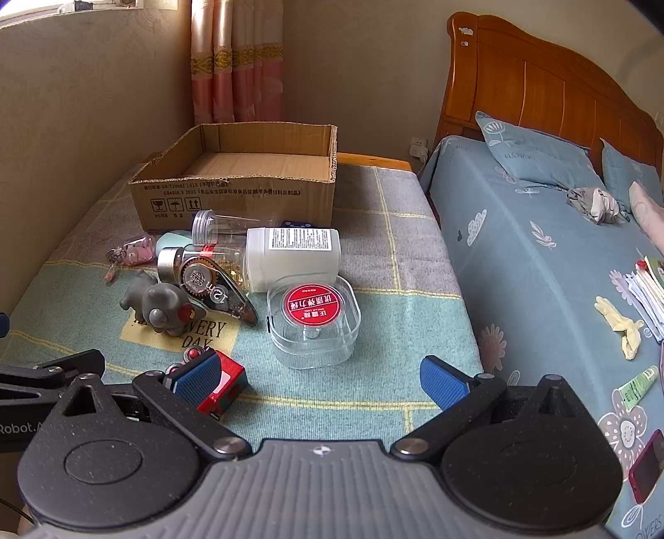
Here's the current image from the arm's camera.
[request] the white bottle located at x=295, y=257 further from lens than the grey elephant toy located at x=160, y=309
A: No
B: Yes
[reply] B
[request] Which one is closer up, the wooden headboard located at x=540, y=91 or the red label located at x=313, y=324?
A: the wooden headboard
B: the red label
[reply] B
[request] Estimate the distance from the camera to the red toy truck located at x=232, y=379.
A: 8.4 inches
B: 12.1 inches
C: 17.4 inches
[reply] A
